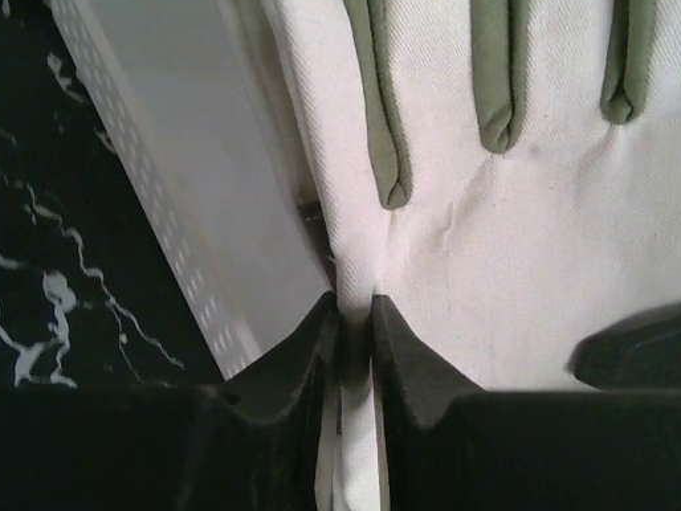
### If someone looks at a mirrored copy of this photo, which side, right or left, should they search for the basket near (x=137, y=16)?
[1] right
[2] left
1

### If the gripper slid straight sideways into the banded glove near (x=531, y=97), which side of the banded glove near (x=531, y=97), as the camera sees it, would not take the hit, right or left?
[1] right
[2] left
1

